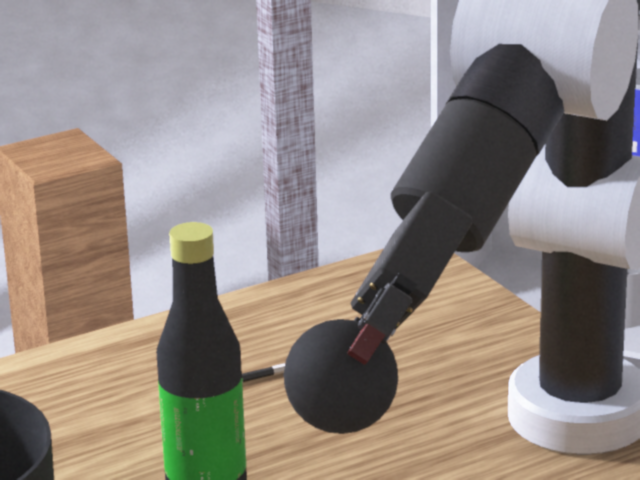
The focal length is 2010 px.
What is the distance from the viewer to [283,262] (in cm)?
337.2

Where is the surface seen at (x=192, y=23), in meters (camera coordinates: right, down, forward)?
(-0.308, -0.523, 4.840)

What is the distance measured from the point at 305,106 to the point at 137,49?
58.68 inches

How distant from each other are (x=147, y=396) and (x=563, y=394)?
342 millimetres

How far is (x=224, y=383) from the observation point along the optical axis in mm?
1411

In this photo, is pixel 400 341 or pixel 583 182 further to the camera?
pixel 400 341

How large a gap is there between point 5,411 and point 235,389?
178mm

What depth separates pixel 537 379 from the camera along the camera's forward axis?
157.8 centimetres

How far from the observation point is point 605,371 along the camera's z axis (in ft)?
5.041

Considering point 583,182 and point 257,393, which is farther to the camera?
point 257,393

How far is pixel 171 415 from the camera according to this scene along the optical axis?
1424 mm

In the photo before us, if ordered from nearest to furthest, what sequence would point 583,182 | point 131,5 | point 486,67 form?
point 486,67, point 583,182, point 131,5

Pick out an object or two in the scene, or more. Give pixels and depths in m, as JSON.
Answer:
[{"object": "bottle", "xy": [199, 369], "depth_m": 1.399}]

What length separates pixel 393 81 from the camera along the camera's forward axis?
14.663 feet

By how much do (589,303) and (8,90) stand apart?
313.1 cm

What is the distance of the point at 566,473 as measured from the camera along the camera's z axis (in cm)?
152.0

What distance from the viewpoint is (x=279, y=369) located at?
1.663 meters

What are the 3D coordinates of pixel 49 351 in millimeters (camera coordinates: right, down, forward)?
(-231, 95, 1711)
